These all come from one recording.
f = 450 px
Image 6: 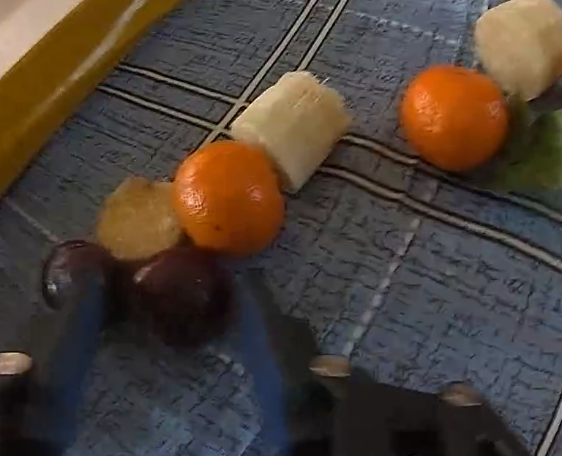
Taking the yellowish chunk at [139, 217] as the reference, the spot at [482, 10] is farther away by 0.042m.
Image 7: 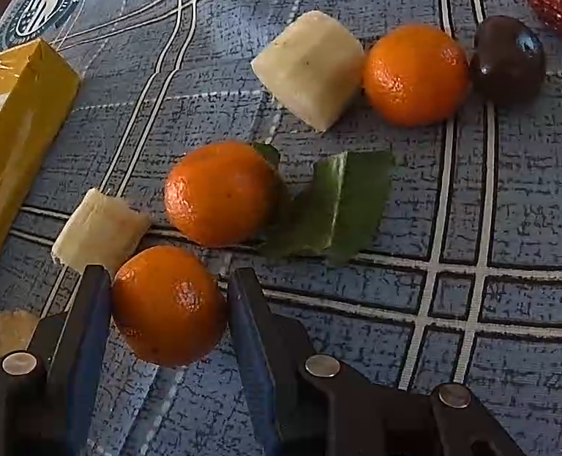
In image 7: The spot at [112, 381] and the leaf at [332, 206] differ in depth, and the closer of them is the leaf at [332, 206].
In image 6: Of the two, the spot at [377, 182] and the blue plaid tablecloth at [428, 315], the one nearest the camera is the blue plaid tablecloth at [428, 315].
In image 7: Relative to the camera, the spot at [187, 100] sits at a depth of 0.202m.
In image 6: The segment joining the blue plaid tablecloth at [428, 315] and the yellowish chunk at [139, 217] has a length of 0.094m.
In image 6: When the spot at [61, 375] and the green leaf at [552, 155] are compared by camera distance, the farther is the green leaf at [552, 155].
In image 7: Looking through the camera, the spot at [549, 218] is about 0.114m away.
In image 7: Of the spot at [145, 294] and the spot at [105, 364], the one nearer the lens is the spot at [145, 294].
